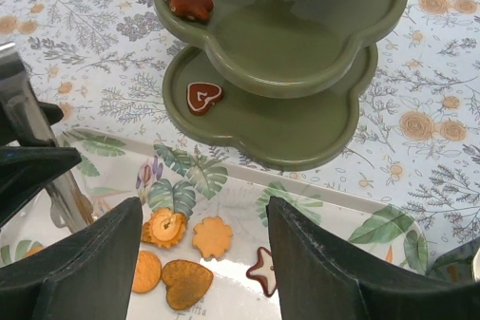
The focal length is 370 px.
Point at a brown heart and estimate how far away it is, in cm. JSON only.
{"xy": [186, 279], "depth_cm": 38.1}
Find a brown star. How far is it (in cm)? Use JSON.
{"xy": [191, 6], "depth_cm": 34.1}
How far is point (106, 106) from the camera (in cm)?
50.1
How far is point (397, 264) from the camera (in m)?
0.381
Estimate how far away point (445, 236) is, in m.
0.391
